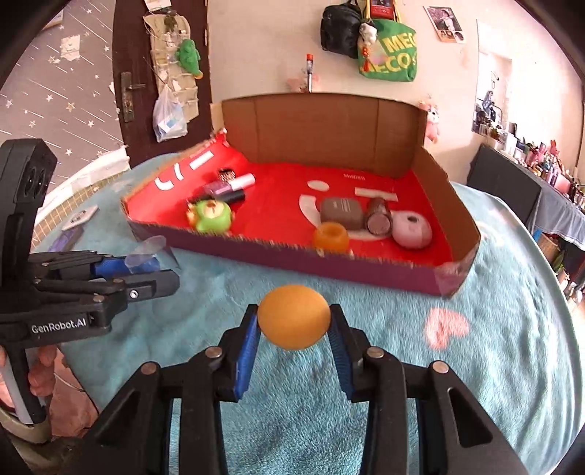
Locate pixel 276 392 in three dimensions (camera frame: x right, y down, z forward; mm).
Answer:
(-10, 88, 122)

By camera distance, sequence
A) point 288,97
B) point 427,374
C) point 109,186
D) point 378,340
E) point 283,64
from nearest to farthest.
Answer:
1. point 427,374
2. point 378,340
3. point 288,97
4. point 109,186
5. point 283,64

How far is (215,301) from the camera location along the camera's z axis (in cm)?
17.7

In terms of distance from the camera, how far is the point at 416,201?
267mm

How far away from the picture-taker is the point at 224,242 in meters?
0.184

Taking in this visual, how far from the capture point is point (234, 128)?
1.207 ft

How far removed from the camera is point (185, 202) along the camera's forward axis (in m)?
0.279

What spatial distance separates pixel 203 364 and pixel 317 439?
3.44 inches

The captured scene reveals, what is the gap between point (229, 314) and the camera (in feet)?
0.550

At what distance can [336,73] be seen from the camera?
3.182ft

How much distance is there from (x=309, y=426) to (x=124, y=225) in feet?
1.161

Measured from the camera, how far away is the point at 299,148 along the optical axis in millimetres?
368

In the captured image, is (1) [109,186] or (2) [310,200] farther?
(1) [109,186]

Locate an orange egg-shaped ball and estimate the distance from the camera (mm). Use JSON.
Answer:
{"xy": [294, 317], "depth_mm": 107}

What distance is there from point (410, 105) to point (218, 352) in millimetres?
389

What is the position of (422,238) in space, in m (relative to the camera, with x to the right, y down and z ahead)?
(0.130, -0.016, 0.199)

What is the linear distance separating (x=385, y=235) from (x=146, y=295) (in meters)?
0.231

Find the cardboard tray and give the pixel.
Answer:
(366, 257)

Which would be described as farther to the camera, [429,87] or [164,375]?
[429,87]
